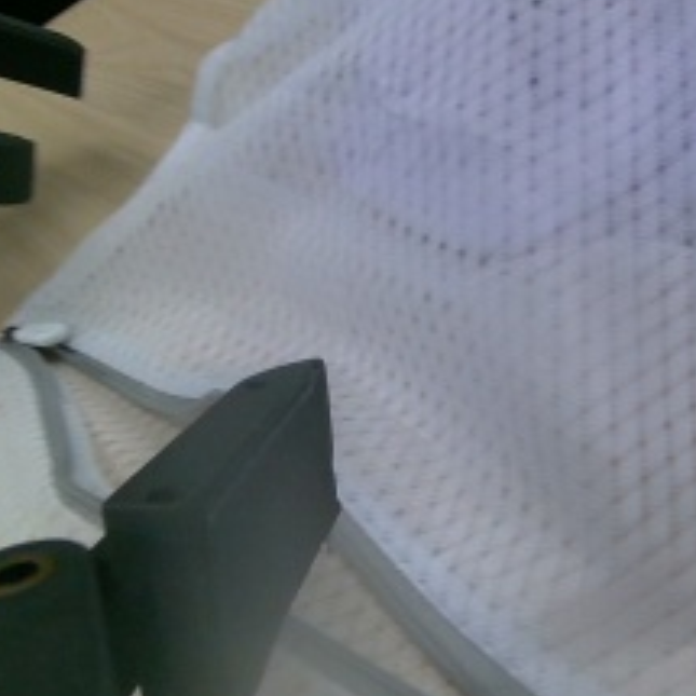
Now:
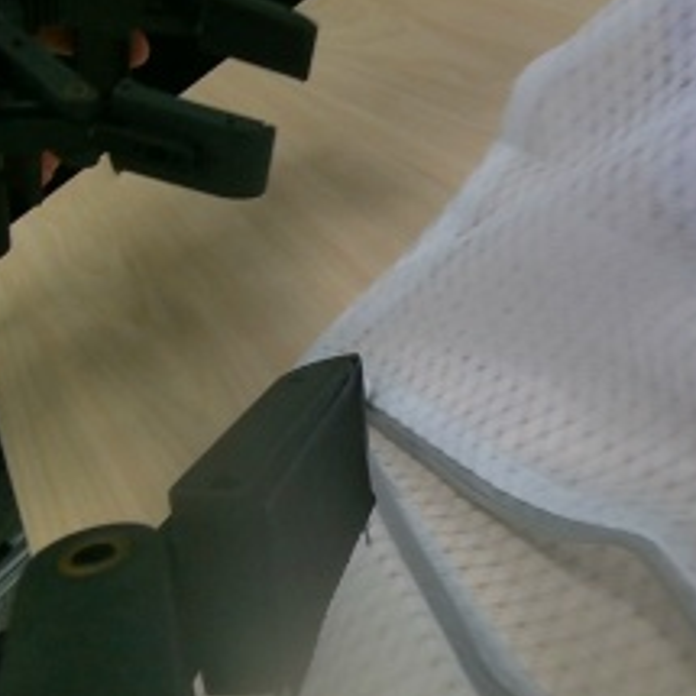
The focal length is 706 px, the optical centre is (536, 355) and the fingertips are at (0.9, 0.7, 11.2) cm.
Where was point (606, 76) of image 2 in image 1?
[269, 58]
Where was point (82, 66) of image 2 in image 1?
out of view
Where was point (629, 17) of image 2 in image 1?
[283, 9]
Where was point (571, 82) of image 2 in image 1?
[242, 65]
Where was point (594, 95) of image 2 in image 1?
[260, 75]
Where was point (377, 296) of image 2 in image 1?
[84, 259]
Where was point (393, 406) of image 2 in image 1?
[87, 345]
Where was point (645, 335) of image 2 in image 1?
[297, 262]
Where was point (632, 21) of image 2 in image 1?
[285, 11]
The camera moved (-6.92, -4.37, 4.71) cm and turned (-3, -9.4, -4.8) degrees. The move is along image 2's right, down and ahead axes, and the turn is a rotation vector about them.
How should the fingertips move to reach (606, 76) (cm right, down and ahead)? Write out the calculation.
Same point in image 1: (269, 58)
Lens distortion: small
Without the rotation = (269, 58) rotated by (3, 9.4, 4.8) degrees = (416, 11)
Parallax in x = 416 − 606 = -190 px
Pixels from centre = 416 − 536 = -120 px
Depth = (focal length × move right − pixels from centre × move ahead) / parallax = (706 × (-6.92) − (-120) × 4.71) / (-190) = (-4885.52 − (-565.2)) / (-190) = -4320.32 / (-190) = 22.7 cm
Right of the camera = (x − centre x) × depth / focal length = (606 − 536) × 22.7 / 706 = 2.3 cm
Down from the camera = (y − centre y) × depth / focal length = (76 − 355) × 22.7 / 706 = -9.0 cm
Offset = (right, down, depth) − fingertips = (2.3, -9.0, 22.7) − (0.9, 0.7, 11.2) = (1.4, -9.7, 11.5) cm
Is that point where the fingertips would close? no
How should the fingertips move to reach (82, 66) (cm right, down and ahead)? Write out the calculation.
Same point in image 1: out of view, so can't triangulate
Estimated depth ≈ 23.6 cm
Right of the camera ≈ -15.3 cm
Down from the camera ≈ -9.8 cm
Offset = (right, down, depth) − fingertips = (-15.3, -9.8, 23.6) − (0.9, 0.7, 11.2) = (-16.2, -10.5, 12.4) cm
Is that point where the fingertips would close? no
